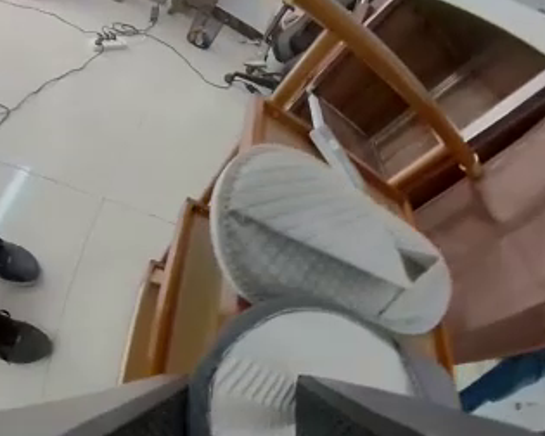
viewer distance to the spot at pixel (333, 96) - 41.8 in
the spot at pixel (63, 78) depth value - 35.5 in
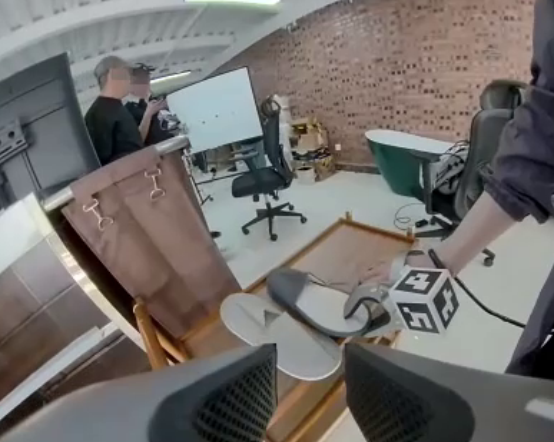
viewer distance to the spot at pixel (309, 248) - 26.0 in
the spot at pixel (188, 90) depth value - 101.9 in
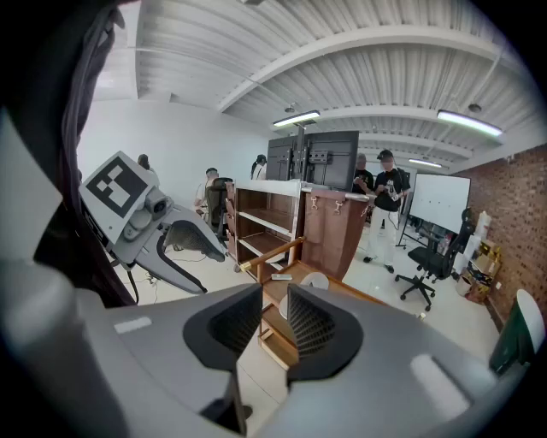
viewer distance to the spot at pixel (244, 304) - 3.1 in
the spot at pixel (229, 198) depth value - 50.4 in
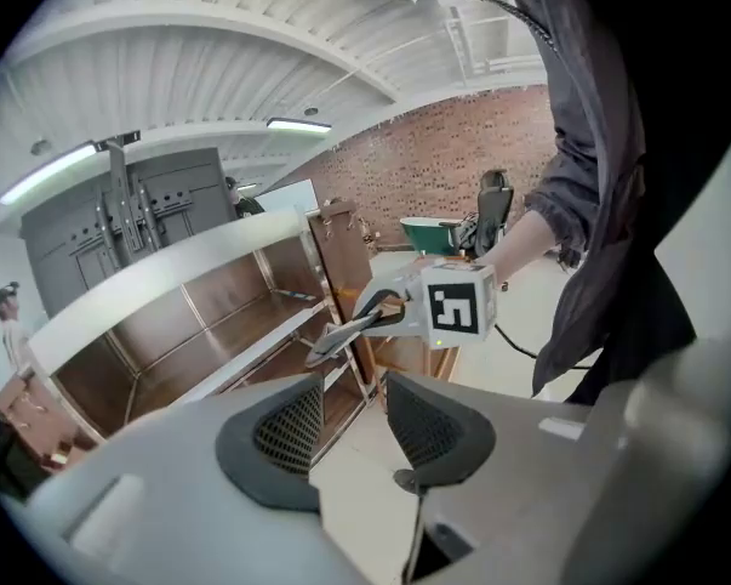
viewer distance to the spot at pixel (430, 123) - 86.0 in
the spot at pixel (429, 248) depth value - 103.5 in
